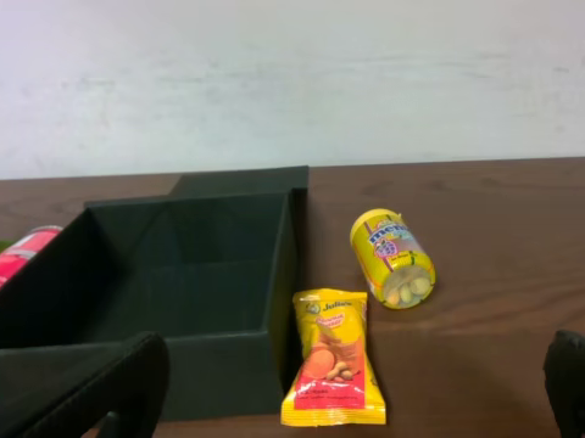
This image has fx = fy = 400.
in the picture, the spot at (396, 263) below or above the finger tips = above
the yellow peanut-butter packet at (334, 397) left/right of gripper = left
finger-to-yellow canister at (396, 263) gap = 22.0cm
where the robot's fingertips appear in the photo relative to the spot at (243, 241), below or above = below
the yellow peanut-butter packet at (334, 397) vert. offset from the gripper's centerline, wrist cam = 13.6cm down
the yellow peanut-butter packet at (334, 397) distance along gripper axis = 10.7cm
